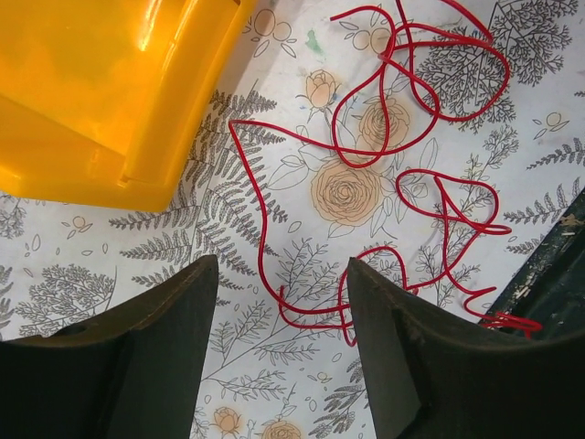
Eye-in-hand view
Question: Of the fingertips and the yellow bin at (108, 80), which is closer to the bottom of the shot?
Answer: the fingertips

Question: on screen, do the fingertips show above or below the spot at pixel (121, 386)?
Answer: above

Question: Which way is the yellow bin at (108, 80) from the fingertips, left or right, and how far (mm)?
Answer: 95 mm to the left

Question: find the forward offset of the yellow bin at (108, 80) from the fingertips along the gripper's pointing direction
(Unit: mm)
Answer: 99 mm

